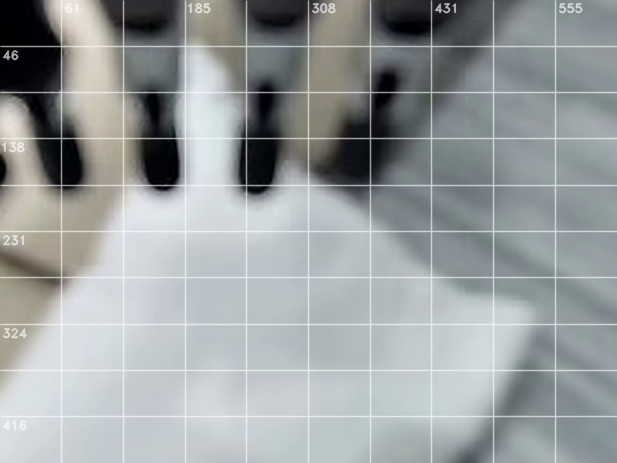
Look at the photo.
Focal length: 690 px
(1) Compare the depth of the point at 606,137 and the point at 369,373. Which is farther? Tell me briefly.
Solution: The point at 606,137 is more distant.
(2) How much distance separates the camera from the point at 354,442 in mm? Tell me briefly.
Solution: Looks like 535 mm.
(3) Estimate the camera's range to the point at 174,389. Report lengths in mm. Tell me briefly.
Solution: Close to 489 mm.
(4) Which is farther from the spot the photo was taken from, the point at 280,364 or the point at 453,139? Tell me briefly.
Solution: The point at 453,139, I'd say.
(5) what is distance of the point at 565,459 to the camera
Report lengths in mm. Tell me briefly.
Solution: 579 mm or so.
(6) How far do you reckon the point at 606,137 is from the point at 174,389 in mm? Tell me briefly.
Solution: Close to 471 mm.
